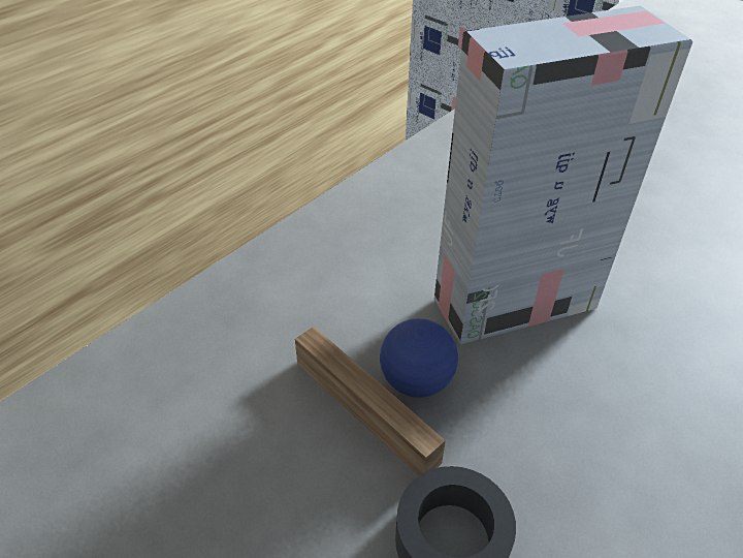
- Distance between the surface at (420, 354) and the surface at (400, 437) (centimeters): 4.0
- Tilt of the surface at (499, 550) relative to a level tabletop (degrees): 0
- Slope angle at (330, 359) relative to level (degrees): 0
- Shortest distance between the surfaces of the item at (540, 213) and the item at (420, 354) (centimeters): 1.5
